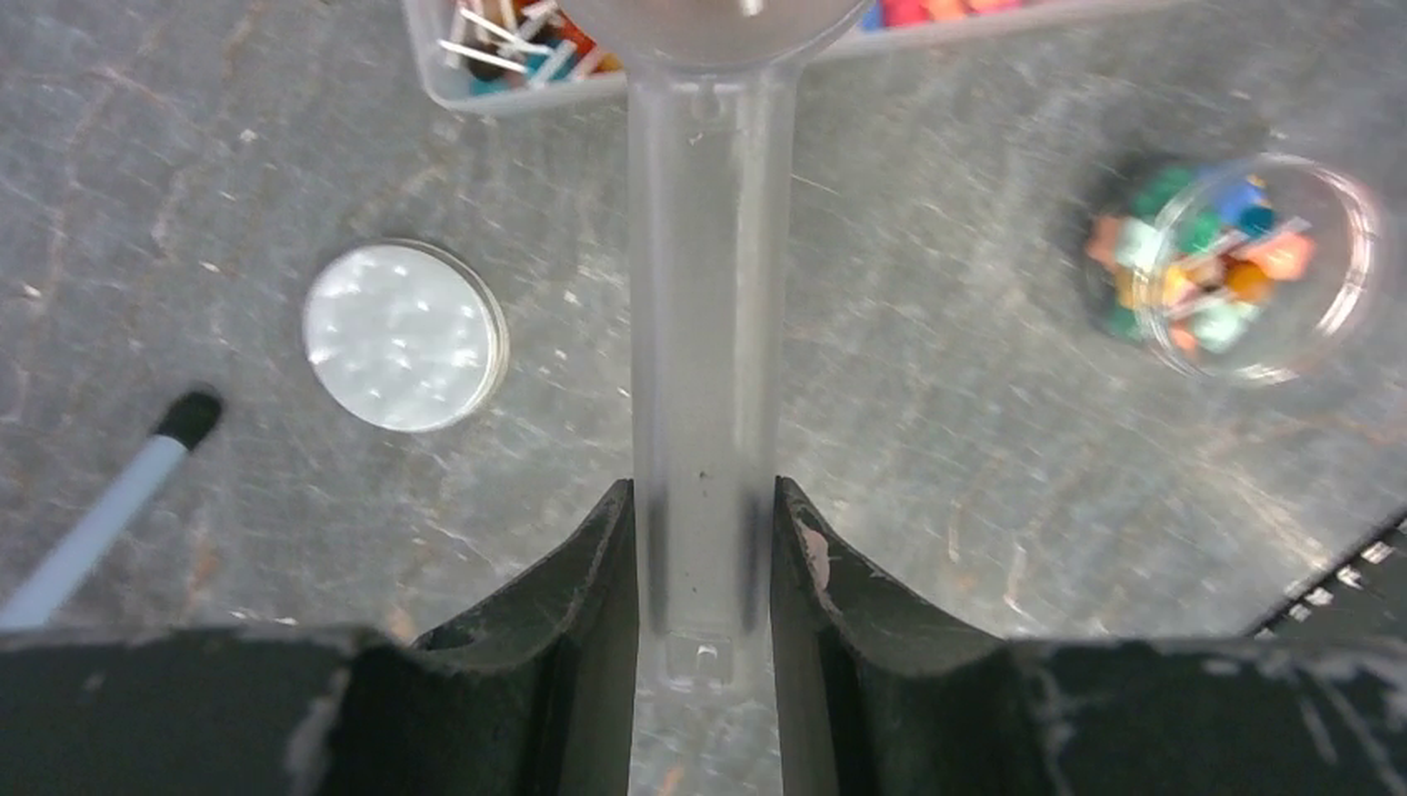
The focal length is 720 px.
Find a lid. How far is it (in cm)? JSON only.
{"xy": [402, 315], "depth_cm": 30.5}
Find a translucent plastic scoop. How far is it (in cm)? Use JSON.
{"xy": [715, 53], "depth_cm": 10.0}
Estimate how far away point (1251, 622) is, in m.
0.370
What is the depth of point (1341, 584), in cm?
36.3
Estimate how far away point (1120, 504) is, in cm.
34.8
